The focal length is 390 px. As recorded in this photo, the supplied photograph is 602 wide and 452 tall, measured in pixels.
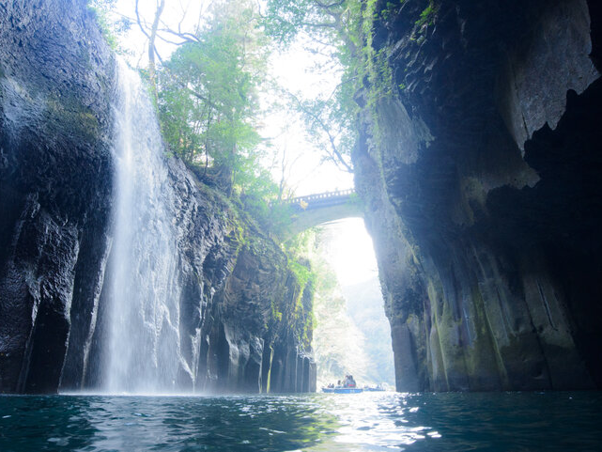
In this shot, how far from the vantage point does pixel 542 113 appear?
589 centimetres

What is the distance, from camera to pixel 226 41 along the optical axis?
67.9ft

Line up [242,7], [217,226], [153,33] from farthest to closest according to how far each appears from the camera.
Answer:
1. [242,7]
2. [153,33]
3. [217,226]

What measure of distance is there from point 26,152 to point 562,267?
11.4m

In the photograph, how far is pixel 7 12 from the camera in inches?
318

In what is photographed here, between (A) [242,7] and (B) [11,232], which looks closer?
(B) [11,232]

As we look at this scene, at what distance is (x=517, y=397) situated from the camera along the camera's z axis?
672 centimetres

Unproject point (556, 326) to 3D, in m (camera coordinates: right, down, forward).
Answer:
(5.34, 2.10, 8.42)

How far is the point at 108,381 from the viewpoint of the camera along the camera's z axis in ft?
30.5

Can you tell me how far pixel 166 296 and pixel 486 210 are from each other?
9.31 meters

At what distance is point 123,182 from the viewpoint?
1048cm

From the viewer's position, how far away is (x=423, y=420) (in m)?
4.24

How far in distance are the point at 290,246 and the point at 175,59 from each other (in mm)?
13315

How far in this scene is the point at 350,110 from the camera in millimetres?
18046

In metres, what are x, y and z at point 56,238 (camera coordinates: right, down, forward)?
(-4.84, 0.24, 7.66)

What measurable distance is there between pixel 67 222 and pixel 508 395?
956 centimetres

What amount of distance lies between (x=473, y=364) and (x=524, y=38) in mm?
7571

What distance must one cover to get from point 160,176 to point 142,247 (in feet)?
9.35

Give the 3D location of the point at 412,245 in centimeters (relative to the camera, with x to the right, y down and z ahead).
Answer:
(365, 64, 1302)

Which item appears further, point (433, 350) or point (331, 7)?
point (331, 7)

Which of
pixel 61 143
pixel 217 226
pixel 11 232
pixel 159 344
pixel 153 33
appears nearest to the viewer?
pixel 11 232

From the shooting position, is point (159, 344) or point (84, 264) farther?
point (159, 344)

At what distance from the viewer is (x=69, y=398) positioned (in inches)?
230
